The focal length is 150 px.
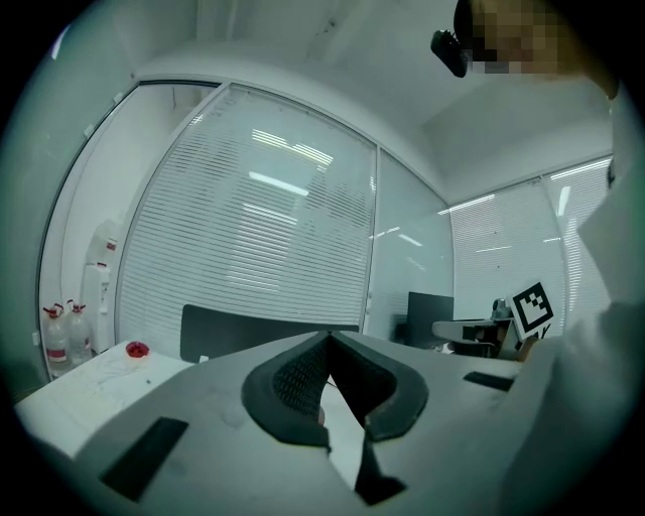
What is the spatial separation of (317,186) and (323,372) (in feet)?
2.696

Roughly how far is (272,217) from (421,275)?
1.141 metres

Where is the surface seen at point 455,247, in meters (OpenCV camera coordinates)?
(1.467, -0.112, 1.400)

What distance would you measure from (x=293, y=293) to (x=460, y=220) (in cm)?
193.5

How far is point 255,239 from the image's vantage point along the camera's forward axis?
24.15 inches

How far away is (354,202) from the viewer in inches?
34.15

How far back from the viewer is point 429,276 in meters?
1.141

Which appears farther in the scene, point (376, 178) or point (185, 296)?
point (376, 178)

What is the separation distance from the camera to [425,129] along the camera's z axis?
174.8cm

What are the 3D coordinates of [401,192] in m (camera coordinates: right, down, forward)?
(0.625, -0.521, 1.100)

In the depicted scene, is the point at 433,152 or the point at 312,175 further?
the point at 433,152

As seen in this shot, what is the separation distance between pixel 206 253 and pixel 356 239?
730mm

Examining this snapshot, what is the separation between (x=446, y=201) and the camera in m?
1.493

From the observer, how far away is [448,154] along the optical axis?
1.503 m

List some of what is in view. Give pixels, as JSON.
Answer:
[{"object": "slatted glass wall", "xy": [273, 243]}]

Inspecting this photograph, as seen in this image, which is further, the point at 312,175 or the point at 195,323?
the point at 312,175

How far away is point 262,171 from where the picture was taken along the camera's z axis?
0.654m

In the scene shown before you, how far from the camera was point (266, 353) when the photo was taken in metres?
0.074
